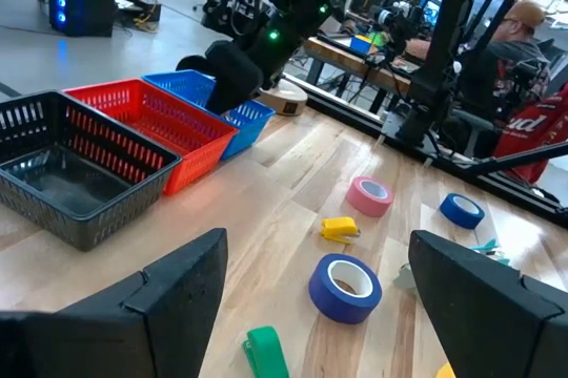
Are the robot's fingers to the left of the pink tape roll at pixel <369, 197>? yes
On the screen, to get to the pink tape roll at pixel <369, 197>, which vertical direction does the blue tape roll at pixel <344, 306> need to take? up
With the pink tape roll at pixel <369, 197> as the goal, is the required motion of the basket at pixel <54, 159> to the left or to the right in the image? right
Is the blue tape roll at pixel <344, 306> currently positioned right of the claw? yes
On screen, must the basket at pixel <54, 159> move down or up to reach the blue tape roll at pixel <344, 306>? down
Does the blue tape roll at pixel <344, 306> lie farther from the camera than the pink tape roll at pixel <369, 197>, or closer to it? closer
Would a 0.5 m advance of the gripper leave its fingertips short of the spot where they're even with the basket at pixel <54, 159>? no
